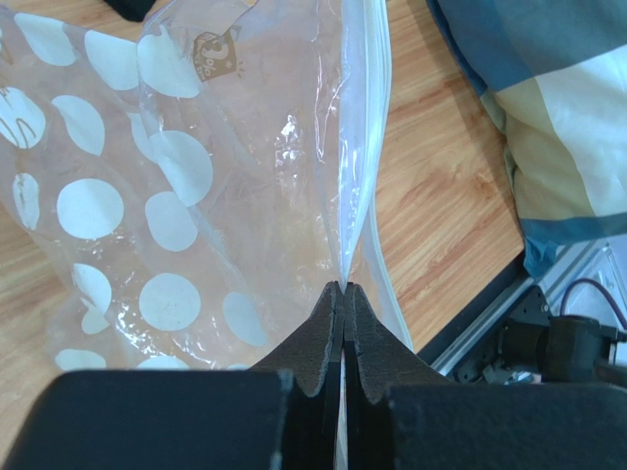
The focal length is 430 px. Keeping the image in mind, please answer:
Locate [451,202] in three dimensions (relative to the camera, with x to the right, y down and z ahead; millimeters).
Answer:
(177, -42, 531)

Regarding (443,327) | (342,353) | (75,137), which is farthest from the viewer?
(443,327)

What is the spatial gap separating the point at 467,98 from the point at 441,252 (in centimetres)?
21.5

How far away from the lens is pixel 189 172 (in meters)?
0.328

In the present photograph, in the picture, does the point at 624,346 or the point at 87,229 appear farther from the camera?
the point at 624,346

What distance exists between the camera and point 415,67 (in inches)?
20.39

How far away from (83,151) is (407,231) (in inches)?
13.10

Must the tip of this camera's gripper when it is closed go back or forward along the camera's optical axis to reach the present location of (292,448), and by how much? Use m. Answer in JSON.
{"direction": "back", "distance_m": 0.110}

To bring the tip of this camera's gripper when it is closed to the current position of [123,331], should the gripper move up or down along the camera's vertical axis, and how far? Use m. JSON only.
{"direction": "down", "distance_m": 0.053}

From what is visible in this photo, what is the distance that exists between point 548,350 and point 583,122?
260 mm

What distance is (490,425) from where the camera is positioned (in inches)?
1.17

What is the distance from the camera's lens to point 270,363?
8.0cm

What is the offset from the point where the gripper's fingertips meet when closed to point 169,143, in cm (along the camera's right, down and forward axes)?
(-11.9, -8.9, 18.0)

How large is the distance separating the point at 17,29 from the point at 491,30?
44.8 cm

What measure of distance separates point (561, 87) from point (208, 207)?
0.397 metres

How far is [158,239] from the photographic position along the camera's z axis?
330 mm

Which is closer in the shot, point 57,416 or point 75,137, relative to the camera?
point 57,416

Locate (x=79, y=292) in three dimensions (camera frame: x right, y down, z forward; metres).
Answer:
(-0.176, 0.044, 0.332)

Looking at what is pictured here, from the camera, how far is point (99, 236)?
0.326 m

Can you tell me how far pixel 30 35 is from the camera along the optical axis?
1.023 ft

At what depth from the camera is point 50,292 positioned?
0.335 meters

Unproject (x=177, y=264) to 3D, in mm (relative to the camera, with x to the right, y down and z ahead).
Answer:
(-103, 23, 331)

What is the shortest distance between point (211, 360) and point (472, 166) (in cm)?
41.0

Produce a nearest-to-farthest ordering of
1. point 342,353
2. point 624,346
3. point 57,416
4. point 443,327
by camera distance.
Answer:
point 57,416
point 342,353
point 624,346
point 443,327

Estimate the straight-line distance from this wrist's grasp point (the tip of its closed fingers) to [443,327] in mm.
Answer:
403

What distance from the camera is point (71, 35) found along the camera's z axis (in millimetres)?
320

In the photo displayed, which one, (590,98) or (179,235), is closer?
(179,235)
